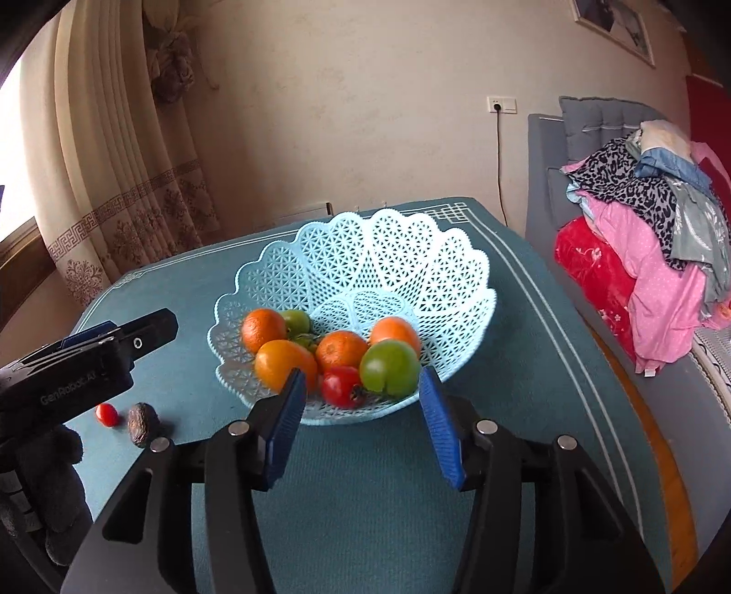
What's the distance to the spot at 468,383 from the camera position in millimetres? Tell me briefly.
Roughly 185 millimeters.

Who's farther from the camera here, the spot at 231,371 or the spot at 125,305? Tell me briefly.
The spot at 125,305 is further away.

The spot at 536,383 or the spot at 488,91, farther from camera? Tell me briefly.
The spot at 488,91 sits farther back.

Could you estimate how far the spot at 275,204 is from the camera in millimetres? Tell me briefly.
Roughly 1343 millimeters.

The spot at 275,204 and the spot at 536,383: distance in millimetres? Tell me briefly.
~1419 millimeters

